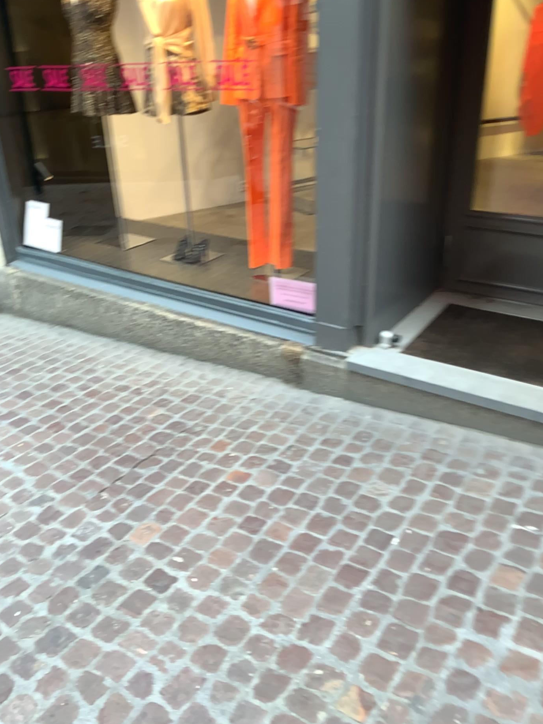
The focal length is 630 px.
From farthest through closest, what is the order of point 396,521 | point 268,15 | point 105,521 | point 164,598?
point 268,15 > point 105,521 > point 396,521 > point 164,598

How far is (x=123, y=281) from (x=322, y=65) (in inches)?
76.8

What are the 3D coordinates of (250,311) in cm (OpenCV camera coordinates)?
(-11, -27, 335)

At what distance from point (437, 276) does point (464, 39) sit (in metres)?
1.25

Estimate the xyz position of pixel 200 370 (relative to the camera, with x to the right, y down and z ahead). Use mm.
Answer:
(-395, 48, 3495)

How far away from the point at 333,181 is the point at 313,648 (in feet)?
5.95

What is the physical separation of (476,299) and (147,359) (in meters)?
1.93

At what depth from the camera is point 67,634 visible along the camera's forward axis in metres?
1.94

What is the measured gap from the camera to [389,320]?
3248 millimetres

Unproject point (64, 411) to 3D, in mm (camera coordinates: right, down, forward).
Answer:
(-1059, 256, 3215)

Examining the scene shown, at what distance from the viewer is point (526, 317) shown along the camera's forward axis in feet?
10.8

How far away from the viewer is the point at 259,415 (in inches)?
118

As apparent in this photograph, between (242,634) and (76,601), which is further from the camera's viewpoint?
(76,601)

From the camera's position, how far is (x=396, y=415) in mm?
2859

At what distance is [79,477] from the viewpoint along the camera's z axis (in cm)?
269

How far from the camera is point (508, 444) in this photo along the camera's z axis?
2.59 m

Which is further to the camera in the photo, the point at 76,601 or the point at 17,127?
the point at 17,127

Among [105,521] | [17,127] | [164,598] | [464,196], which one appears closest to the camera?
[164,598]

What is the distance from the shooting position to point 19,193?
174 inches

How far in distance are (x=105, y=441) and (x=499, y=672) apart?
6.27ft

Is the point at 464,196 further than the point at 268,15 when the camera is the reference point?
Yes

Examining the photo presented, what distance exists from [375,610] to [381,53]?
2.12 m

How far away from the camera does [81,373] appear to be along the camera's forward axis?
3.61 meters
